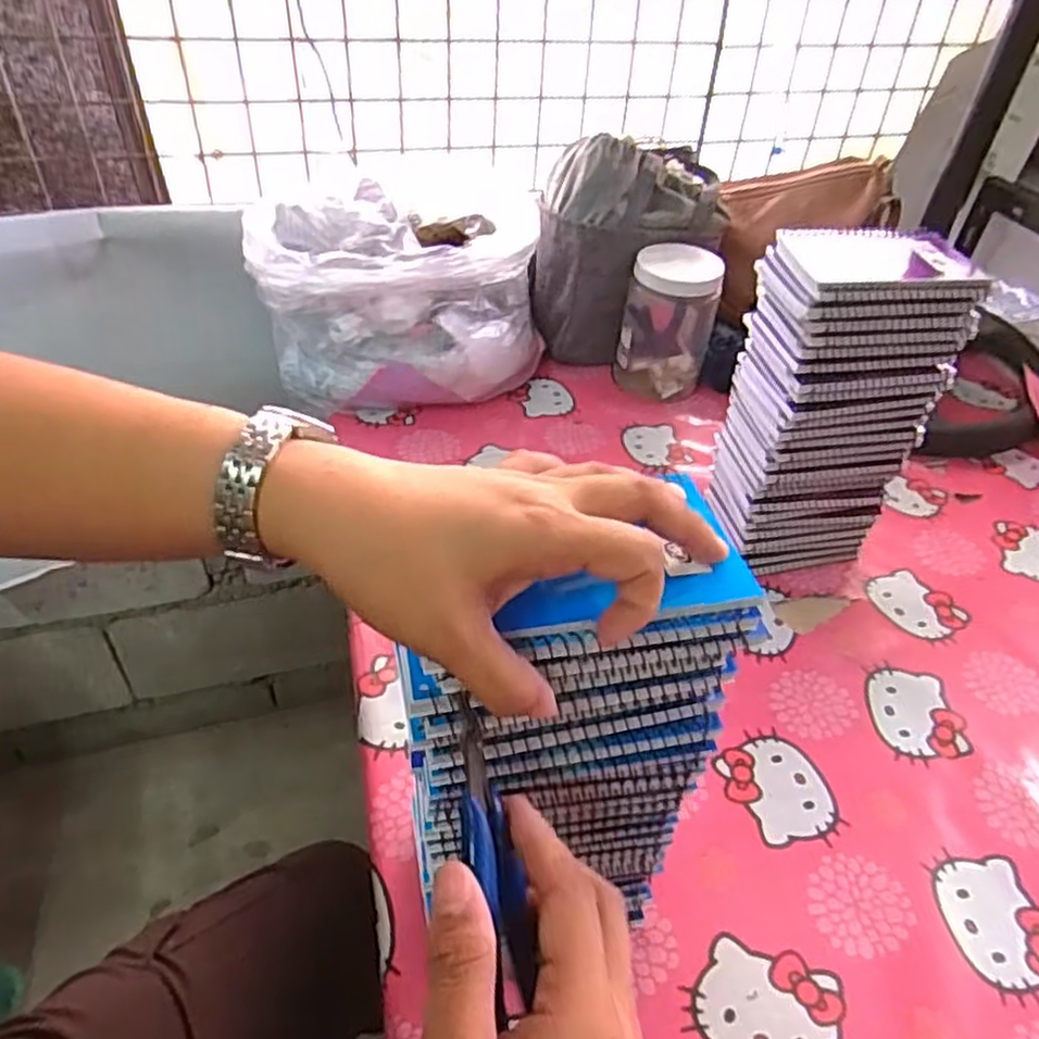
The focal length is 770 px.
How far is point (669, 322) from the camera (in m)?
0.86
